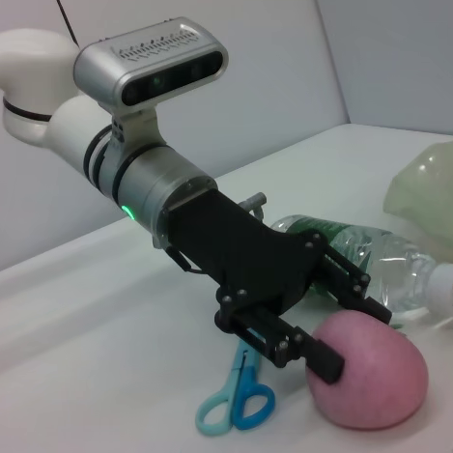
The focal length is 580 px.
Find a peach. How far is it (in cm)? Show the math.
Position in the image: (369, 371)
Edge pixels: (358, 429), (378, 321)
Apparent size = sqrt((378 - 358)^2 + (429 - 321)^2) = 110 px
Physical size: about 5.9 cm
Depth = focal length * physical size / apparent size = 580 * 5.9 / 110 = 31.1 cm
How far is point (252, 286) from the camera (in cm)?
33.0
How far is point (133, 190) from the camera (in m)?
0.381
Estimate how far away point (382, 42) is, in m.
0.777
